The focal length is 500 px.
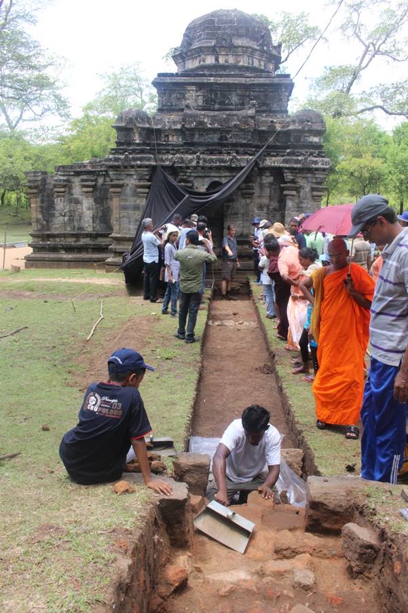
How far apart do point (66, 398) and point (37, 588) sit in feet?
10.9

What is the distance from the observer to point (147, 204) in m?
12.3

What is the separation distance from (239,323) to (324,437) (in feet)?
18.1

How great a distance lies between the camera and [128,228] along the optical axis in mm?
13578

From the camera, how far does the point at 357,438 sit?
451 cm

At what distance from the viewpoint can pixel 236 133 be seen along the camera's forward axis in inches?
531

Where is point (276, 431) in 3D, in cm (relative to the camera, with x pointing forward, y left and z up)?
(388, -57, -97)

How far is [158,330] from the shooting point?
8305mm

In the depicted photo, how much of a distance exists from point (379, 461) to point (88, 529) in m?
1.96

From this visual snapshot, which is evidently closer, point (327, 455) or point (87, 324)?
point (327, 455)

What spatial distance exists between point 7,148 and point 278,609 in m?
33.5

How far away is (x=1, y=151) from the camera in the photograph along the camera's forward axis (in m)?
30.6

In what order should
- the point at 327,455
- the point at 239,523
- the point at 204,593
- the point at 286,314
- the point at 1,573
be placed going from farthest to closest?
the point at 286,314
the point at 327,455
the point at 239,523
the point at 204,593
the point at 1,573

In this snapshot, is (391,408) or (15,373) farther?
(15,373)

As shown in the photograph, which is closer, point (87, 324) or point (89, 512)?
point (89, 512)

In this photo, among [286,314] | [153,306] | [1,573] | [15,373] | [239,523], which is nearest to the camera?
[1,573]

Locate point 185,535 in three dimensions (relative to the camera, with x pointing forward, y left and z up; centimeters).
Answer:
(310, 11, -142)

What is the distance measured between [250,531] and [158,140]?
1228 cm

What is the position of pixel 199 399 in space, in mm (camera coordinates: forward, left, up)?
(6180, 51, -1149)

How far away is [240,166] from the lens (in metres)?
13.0

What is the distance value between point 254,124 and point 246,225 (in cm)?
271

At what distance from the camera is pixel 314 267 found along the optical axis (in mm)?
5996

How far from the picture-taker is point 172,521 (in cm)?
306
